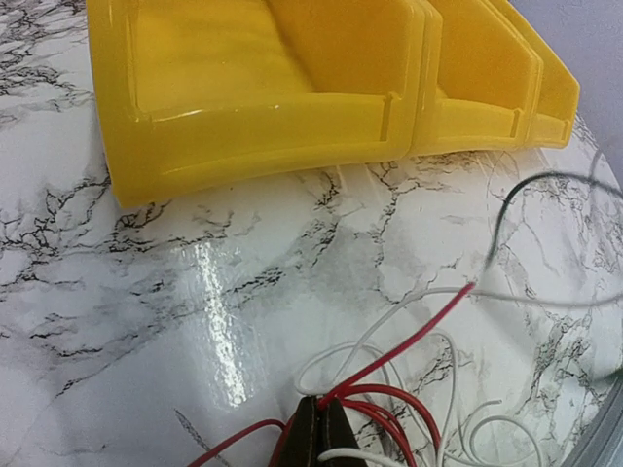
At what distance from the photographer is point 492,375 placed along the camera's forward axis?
0.493 ft

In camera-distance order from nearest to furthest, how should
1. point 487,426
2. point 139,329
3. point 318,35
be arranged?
point 139,329 → point 487,426 → point 318,35

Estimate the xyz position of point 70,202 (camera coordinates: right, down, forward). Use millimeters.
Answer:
(-100, -15, 106)

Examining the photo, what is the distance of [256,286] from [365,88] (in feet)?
0.328

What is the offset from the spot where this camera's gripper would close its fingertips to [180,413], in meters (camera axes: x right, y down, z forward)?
(-0.048, 0.007, 0.003)

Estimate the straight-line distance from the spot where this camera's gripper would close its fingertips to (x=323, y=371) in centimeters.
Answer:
2.8

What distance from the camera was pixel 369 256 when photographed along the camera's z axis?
0.149m

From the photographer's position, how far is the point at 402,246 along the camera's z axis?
158 mm

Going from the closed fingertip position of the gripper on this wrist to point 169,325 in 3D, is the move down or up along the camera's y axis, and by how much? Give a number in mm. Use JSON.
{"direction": "up", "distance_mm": 23}

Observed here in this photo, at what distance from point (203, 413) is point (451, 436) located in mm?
112

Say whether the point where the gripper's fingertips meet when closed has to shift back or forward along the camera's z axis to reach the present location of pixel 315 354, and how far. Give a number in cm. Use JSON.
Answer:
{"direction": "forward", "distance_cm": 2.9}

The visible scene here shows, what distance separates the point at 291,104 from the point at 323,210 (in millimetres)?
55

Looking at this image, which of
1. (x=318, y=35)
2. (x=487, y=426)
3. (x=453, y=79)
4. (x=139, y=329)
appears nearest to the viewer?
(x=139, y=329)

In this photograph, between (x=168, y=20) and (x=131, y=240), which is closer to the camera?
(x=131, y=240)

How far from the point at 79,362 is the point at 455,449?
164 mm

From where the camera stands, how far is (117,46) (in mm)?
67

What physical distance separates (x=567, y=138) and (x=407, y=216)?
224 millimetres

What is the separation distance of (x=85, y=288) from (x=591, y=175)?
536mm

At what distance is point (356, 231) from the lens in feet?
0.497

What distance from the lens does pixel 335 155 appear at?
0.404 feet

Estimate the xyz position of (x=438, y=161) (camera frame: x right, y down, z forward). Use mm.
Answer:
(77, -50, 196)

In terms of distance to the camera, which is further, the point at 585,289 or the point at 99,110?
the point at 585,289

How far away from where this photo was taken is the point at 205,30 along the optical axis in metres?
0.163

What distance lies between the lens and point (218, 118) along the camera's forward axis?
95 mm

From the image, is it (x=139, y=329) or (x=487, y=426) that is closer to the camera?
(x=139, y=329)

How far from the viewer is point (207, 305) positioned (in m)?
0.115

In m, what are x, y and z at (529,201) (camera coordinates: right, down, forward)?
(0.171, -0.031, 0.227)
